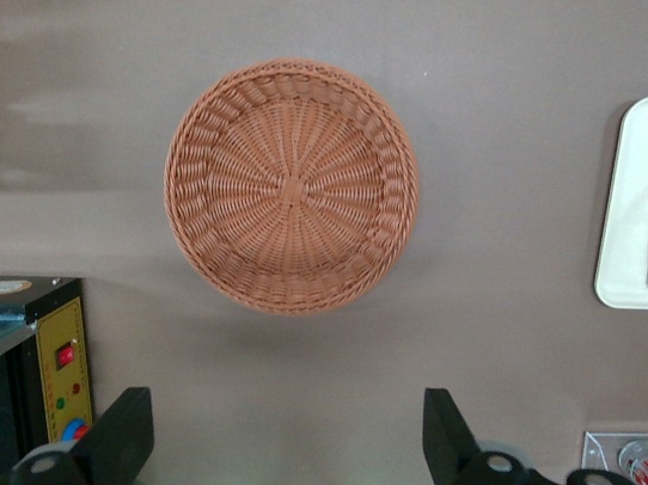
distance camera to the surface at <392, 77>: 0.56 meters
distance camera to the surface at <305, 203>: 0.58 meters
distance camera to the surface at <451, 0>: 0.54 meters
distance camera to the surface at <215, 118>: 0.54 meters
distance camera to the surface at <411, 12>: 0.55 meters
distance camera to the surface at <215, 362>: 0.64 meters
